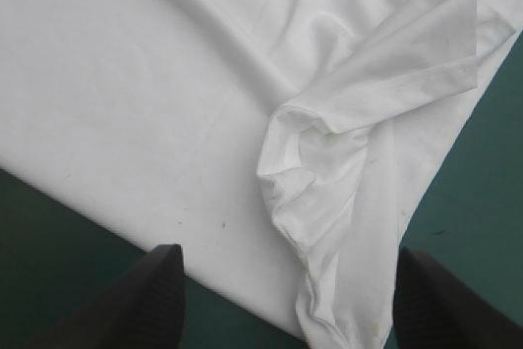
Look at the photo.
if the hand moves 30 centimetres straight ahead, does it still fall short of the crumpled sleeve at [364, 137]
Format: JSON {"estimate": false}
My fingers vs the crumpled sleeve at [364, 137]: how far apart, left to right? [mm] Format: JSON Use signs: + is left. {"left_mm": -47}
